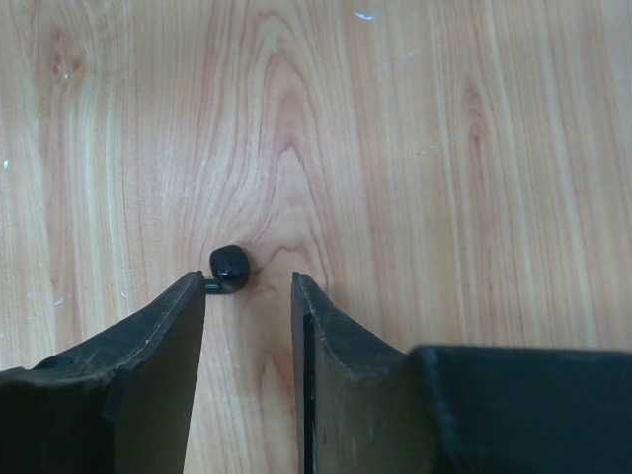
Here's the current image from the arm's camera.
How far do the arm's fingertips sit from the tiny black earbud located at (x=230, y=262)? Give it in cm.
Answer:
1.5 cm away.
